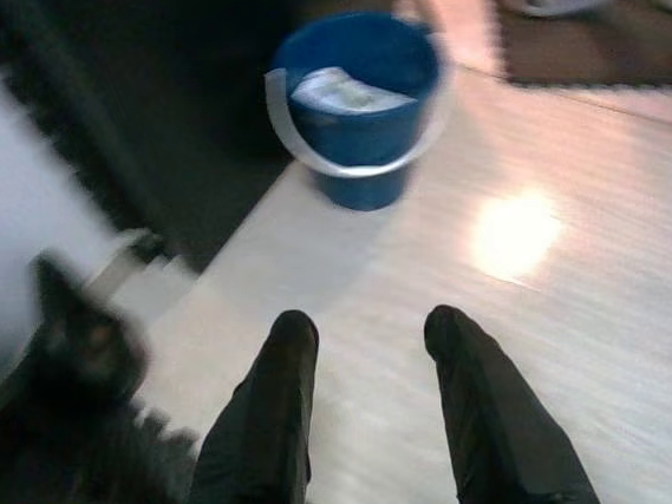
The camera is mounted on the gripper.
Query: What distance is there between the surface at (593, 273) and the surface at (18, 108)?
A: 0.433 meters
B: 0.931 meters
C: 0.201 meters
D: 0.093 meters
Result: B
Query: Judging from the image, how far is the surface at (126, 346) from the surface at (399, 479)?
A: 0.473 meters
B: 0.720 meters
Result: A
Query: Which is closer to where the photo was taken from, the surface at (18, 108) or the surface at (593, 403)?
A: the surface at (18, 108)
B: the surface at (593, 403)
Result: A
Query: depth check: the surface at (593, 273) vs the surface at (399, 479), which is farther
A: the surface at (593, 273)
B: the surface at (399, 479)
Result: A
